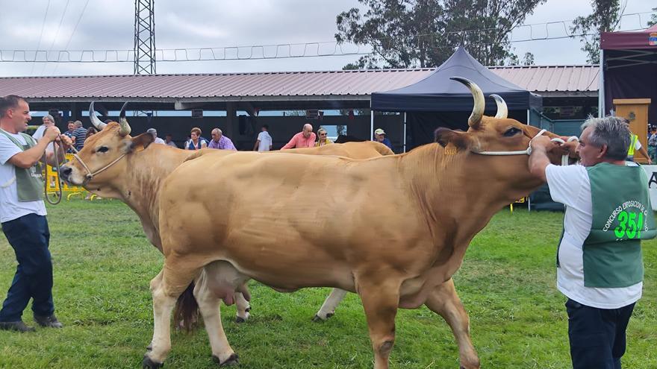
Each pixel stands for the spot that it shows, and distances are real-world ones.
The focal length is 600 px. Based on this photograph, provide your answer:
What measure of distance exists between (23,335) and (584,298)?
4.52 meters

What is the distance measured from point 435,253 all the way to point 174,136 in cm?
2271

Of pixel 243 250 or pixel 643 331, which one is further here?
pixel 643 331

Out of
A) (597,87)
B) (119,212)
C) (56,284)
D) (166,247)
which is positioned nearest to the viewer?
(166,247)

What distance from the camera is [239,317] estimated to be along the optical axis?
19.0ft

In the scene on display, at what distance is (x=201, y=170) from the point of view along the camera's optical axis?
4.43 m

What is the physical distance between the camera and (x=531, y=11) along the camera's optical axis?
3797cm

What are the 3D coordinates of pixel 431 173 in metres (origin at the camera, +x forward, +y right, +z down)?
(3.94, 0.68, -0.07)

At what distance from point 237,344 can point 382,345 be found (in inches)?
69.8

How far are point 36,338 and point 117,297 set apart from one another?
4.56 feet

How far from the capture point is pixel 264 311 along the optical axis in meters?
6.08

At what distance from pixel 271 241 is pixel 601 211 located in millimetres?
2055

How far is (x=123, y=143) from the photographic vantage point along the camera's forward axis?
18.5 feet

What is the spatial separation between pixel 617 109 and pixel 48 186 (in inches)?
589

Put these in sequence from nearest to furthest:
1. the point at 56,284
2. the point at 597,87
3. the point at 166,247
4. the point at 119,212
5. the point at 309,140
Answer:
the point at 166,247 < the point at 56,284 < the point at 309,140 < the point at 119,212 < the point at 597,87

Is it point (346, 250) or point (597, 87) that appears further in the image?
point (597, 87)

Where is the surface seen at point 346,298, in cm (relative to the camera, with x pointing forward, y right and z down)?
(659, 20, 126)

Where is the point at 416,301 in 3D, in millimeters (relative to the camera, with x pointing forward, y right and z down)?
(4051, 602, 798)

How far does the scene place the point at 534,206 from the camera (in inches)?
545

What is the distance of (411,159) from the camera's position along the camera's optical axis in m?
4.06

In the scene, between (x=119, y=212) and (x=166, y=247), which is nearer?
(x=166, y=247)

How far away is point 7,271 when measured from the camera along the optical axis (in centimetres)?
752

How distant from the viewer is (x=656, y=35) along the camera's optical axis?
11.9m
